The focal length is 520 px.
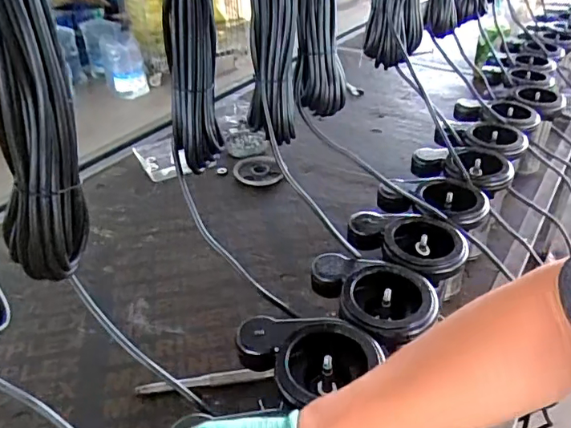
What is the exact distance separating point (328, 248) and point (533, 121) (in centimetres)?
50.5

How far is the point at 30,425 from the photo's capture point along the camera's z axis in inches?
27.75

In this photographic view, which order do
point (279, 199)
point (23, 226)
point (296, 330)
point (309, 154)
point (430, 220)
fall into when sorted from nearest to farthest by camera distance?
point (23, 226) → point (296, 330) → point (430, 220) → point (279, 199) → point (309, 154)

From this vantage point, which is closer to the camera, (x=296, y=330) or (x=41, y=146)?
(x=41, y=146)

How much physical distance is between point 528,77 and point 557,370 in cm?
107.1

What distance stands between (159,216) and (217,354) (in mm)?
375

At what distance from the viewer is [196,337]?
0.812m

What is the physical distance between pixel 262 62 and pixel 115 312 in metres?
0.464

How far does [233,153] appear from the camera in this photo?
4.055 ft

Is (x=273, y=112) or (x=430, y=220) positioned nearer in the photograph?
(x=273, y=112)

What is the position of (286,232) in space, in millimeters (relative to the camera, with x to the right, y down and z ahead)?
(3, 35, 1015)

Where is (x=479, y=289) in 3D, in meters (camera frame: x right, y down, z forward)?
(0.359, 0.140, 0.938)

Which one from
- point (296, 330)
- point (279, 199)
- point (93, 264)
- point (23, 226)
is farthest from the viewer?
point (279, 199)

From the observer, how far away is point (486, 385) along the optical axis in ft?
1.256

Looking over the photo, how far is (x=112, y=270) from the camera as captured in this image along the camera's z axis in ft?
2.958

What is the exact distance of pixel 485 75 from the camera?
1.254 meters

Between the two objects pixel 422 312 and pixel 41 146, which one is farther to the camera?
pixel 422 312

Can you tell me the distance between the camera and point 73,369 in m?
0.768

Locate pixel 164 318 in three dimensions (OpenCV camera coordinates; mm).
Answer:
(-195, 168, 840)

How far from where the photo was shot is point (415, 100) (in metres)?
1.505

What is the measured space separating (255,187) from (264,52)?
1.612 ft

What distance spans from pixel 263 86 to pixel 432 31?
1.920 feet

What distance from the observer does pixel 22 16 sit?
363 mm
